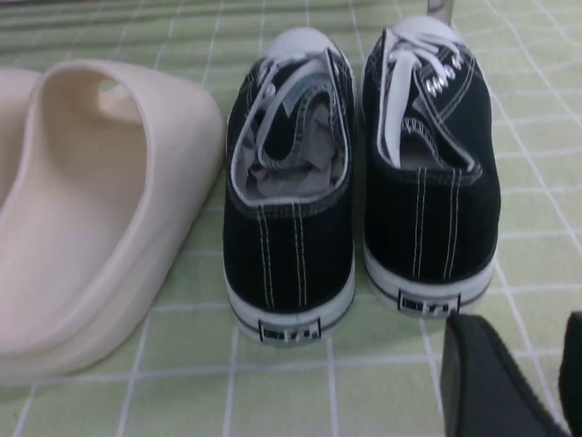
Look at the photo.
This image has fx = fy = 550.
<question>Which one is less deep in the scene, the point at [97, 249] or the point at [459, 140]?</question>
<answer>point at [459, 140]</answer>
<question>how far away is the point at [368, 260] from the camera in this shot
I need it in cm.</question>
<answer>29.5</answer>
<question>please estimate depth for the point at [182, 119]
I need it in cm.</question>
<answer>36.4</answer>
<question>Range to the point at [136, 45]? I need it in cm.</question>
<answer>59.0</answer>
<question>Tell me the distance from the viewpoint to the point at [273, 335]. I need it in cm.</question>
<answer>27.4</answer>
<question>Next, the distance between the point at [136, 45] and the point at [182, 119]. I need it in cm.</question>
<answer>27.1</answer>
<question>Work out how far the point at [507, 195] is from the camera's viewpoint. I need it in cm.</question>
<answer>35.9</answer>
